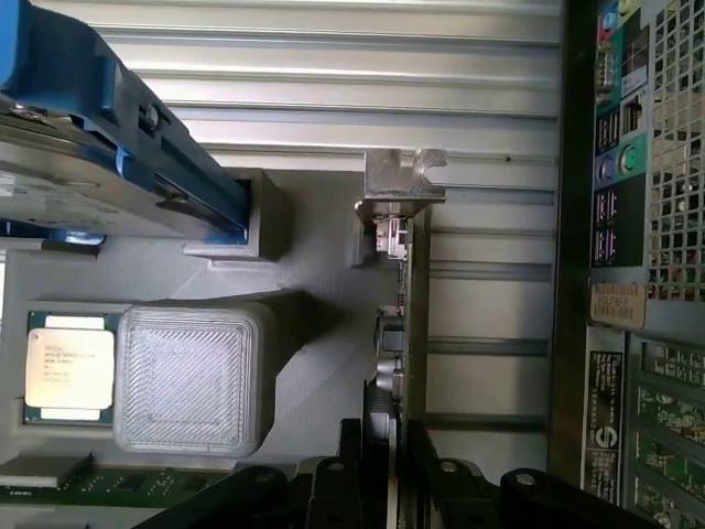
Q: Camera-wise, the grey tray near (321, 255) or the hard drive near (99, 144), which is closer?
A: hard drive
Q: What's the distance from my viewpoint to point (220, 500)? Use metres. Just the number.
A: 0.090
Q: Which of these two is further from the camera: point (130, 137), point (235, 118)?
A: point (235, 118)
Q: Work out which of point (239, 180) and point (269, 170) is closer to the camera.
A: point (239, 180)
